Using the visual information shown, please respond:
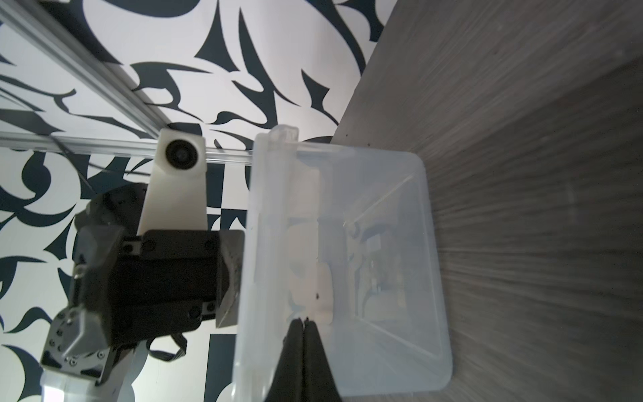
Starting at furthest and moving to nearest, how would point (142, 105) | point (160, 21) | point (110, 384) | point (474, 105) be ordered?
point (142, 105), point (160, 21), point (110, 384), point (474, 105)

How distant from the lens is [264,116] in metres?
0.48

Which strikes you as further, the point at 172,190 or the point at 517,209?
the point at 172,190

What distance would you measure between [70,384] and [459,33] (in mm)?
403

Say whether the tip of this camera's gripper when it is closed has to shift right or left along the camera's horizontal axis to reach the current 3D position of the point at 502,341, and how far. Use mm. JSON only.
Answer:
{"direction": "right", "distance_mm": 75}

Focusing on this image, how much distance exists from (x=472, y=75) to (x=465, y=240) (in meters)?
0.07

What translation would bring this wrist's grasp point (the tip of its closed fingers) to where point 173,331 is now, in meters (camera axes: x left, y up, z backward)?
(0.092, -0.030, -0.055)

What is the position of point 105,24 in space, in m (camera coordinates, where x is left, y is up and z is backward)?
(0.265, 0.215, -0.289)

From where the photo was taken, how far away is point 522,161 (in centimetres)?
8.4

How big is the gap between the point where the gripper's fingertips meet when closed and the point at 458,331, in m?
0.08

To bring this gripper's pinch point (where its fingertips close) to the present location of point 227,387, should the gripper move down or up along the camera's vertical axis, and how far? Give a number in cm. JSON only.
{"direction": "down", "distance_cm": 40.3}

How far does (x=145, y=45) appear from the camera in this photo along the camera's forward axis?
0.32m

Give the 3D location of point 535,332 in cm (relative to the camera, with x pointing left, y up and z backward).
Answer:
(-7.7, -4.1, -7.7)

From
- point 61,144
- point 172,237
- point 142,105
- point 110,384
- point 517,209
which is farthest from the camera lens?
point 61,144

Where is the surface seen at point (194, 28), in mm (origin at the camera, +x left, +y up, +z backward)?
(152, 211, -293)

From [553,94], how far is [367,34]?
0.879ft

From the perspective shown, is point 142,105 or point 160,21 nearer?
point 160,21

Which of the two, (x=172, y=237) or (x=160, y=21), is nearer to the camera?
(x=172, y=237)

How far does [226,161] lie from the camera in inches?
26.89

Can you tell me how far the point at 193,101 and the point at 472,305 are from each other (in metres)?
0.51

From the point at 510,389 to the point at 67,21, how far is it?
0.52m

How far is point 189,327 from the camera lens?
0.508 ft

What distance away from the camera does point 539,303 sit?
77 millimetres

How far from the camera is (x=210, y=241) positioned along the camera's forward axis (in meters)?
0.17

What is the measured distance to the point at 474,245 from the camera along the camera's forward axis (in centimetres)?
10.5

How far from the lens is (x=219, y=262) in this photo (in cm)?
16.7

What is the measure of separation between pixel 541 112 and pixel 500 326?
0.08 metres
